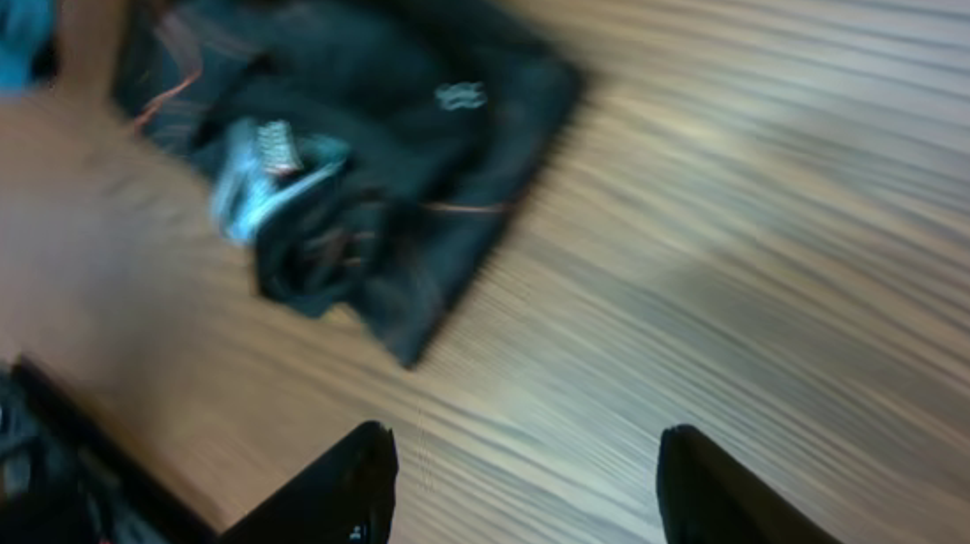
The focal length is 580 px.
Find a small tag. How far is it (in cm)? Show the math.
Location: (280, 159)
Edges: (269, 122), (285, 174)
Span in the image = sqrt((285 - 269)**2 + (174 - 122)**2) = 54 px
True span ~ 2.5 cm
Distance from the camera = focal length * true span / span in the image = 580 * 2.5 / 54 = 26.9 cm
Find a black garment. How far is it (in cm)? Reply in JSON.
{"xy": [304, 30], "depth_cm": 25.0}
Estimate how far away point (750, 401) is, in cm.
22.7
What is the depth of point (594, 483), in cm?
26.1
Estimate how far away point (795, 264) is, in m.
0.214
